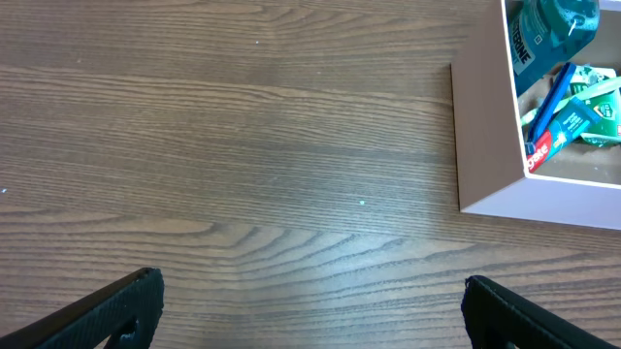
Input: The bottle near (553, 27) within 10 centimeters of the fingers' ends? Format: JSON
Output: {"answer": false}
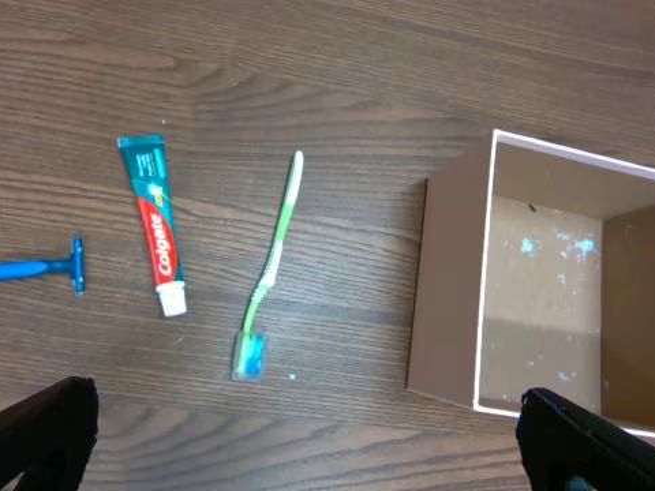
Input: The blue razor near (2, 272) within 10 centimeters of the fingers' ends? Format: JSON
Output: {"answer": false}
